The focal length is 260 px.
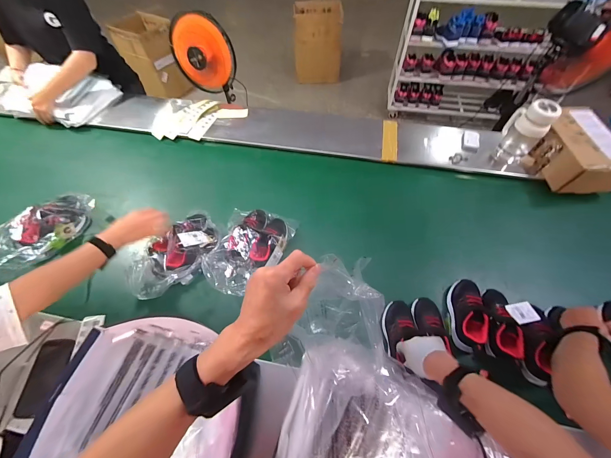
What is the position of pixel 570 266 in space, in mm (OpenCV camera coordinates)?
(1195, 168, 1185)

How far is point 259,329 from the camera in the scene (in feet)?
0.944

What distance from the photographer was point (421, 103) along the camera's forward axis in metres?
2.019

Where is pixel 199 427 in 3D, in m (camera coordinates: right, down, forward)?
(-0.204, 0.382, 0.506)

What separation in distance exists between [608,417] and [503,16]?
1922mm

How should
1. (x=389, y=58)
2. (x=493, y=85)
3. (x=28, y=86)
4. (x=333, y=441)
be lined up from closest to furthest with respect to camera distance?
(x=333, y=441)
(x=28, y=86)
(x=493, y=85)
(x=389, y=58)

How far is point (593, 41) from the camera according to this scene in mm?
1080

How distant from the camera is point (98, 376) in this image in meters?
0.579

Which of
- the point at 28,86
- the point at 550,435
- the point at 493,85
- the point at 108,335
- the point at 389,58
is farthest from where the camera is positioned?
the point at 389,58

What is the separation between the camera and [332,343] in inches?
21.47

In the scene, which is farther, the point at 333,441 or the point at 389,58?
the point at 389,58

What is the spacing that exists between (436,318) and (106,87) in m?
1.598

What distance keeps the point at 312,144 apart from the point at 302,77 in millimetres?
1603

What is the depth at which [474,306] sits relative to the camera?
2.249 ft

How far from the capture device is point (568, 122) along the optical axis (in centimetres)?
91.2

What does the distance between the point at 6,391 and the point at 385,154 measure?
1.290 meters

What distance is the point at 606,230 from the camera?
0.952 meters

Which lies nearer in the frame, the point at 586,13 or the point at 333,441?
the point at 333,441

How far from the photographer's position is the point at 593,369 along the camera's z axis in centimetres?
40.6

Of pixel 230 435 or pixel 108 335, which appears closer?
pixel 230 435

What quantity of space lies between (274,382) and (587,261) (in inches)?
53.59

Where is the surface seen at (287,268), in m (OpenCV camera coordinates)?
(-0.021, 0.046, 0.303)

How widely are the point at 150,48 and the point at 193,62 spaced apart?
45.19 inches
